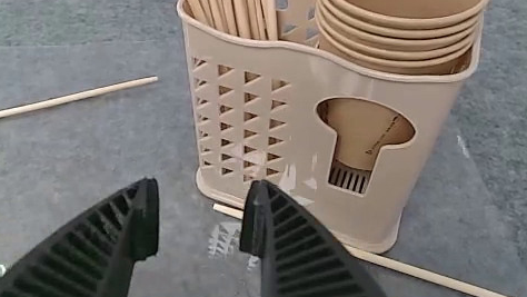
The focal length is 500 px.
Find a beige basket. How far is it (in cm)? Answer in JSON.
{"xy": [260, 91], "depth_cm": 26.8}
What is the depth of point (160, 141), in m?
0.404
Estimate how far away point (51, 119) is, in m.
0.426
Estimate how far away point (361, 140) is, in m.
0.266
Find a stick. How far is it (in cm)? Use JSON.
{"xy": [121, 86], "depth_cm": 44.6}
